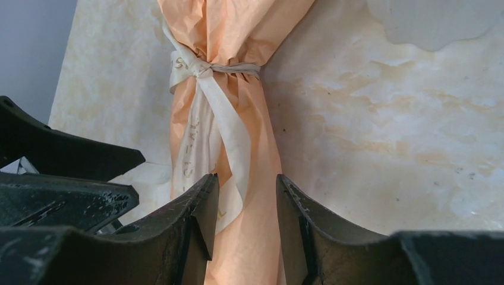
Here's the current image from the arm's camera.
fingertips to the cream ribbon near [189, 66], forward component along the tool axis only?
7.7cm.

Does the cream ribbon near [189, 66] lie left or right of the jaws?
Left.

